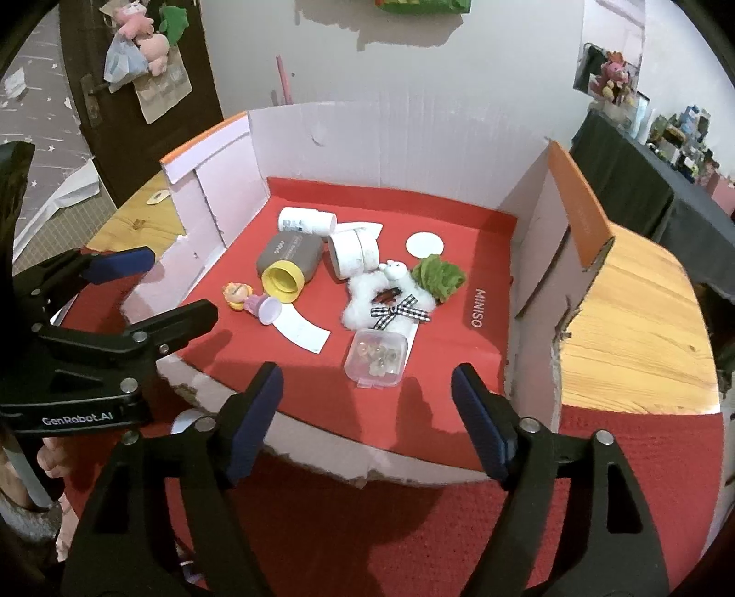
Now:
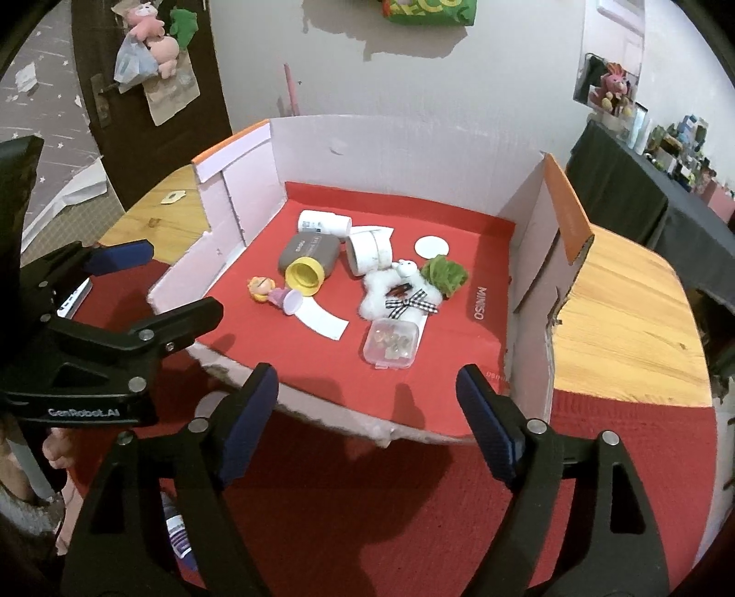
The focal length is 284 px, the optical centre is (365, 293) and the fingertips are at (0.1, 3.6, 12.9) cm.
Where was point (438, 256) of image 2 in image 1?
[431, 256]
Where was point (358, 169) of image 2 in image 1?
[343, 161]
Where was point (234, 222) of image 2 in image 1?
[212, 223]
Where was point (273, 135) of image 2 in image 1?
[252, 128]
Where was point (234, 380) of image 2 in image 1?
[200, 401]
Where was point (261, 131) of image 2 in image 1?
[238, 124]
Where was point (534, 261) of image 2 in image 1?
[540, 260]
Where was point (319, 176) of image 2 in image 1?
[303, 169]
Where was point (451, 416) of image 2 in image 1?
[442, 442]
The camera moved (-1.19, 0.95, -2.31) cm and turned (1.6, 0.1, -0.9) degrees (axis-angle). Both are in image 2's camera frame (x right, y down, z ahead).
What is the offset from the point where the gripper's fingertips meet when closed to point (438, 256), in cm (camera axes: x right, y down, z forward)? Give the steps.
In image 1: (431, 256)
Lens distortion: small
Without the rotation = (431, 256) rotated by (-1.6, -0.1, 0.9) degrees = (431, 265)
Parallax in y = 265 - 256 = 9 px, too small to triangulate
Depth ≈ 22.0 cm
Right of the camera = (x - centre x) × depth / focal length = (438 - 365) × 22.0 / 284 = 5.7 cm
Down from the camera = (y - centre y) × depth / focal length = (256 - 293) × 22.0 / 284 = -2.9 cm
From the fingertips = (right, down, depth) - fingertips = (5.7, -2.9, 22.0) - (0.1, 3.6, 12.9) = (5.6, -6.5, 9.1) cm
Between the fingers? no
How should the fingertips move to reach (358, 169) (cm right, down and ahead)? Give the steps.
In image 1: (343, 161)
Lens distortion: too large to triangulate
Depth ≈ 27.0 cm
Right of the camera ≈ -0.7 cm
Down from the camera ≈ -12.6 cm
From the fingertips = (right, down, depth) - fingertips = (-0.7, -12.6, 27.0) - (0.1, 3.6, 12.9) = (-0.8, -16.2, 14.1) cm
Between the fingers? no
